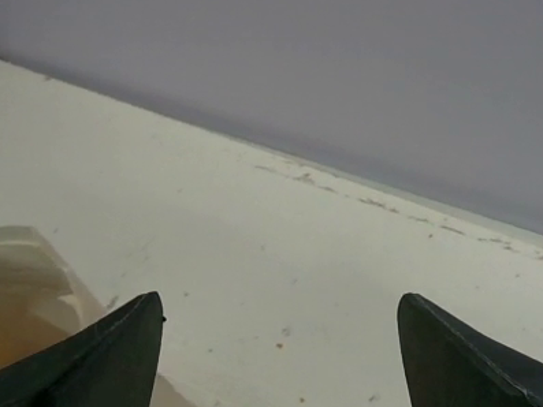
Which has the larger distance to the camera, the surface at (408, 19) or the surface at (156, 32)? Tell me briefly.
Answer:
The surface at (156, 32), by depth.
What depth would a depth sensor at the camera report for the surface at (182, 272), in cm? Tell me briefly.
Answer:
It's 49.5 cm away.
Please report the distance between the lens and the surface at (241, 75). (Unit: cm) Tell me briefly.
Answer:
48.7 cm, roughly.
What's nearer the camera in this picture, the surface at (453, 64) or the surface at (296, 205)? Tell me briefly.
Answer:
The closer one is the surface at (453, 64).
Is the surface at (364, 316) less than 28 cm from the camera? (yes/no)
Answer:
No.
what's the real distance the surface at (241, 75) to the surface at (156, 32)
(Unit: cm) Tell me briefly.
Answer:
I'd say 8.3 cm.
